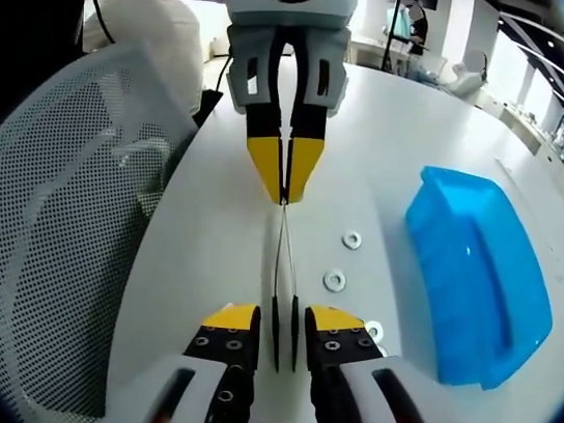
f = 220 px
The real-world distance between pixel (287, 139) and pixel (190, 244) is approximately 164 mm.
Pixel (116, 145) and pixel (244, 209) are 144 mm apart.
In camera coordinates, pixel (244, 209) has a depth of 178 mm.
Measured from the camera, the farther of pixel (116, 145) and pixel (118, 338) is pixel (116, 145).
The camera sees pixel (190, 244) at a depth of 154 mm.
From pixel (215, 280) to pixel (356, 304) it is 95 mm.
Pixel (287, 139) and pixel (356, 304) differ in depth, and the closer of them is pixel (356, 304).
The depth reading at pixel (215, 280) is 138 mm.
